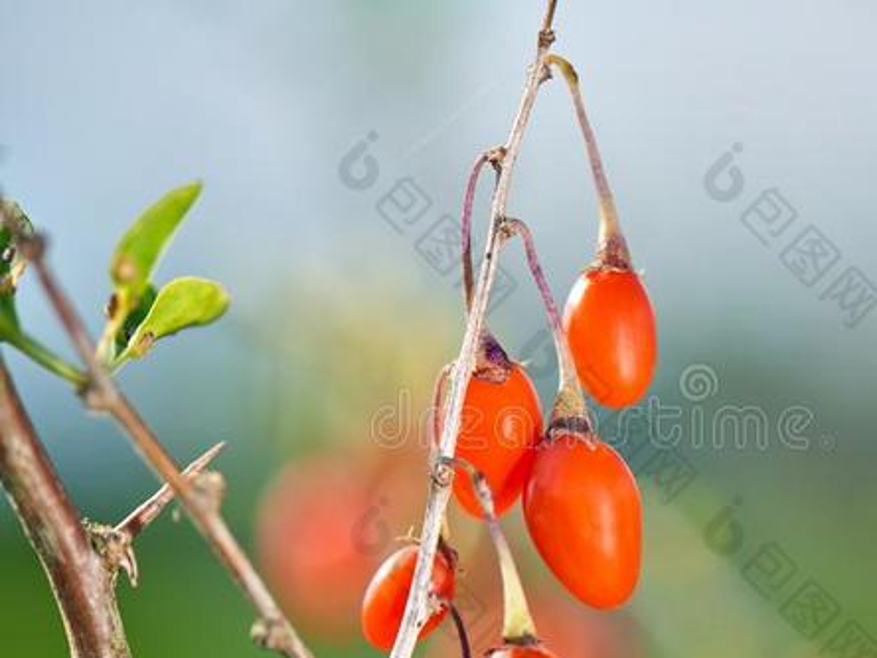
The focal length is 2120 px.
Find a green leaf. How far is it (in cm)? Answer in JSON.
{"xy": [147, 247], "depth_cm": 16.1}
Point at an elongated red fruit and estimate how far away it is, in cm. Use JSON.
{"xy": [585, 518], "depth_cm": 17.6}
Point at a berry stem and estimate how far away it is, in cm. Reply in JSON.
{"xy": [601, 184], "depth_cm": 19.2}
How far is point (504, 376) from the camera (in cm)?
18.2
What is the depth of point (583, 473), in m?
0.178
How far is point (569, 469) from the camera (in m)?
0.178
